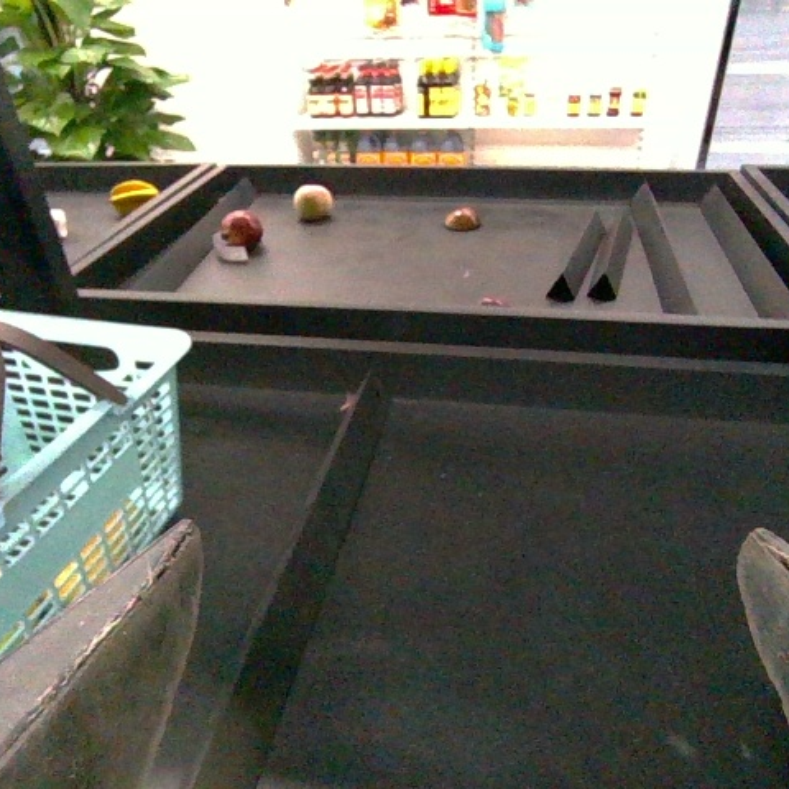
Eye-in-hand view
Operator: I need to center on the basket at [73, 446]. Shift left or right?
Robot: left
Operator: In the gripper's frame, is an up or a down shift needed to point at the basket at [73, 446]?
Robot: down
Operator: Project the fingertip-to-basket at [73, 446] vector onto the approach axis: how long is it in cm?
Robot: 28.9 centimeters
